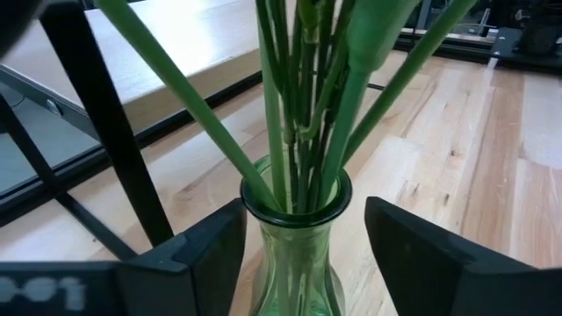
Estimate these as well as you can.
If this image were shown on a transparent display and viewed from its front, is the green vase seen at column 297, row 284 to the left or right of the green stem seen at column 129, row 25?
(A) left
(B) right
B

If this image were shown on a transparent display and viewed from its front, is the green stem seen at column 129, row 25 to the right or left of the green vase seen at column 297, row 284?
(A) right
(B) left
B

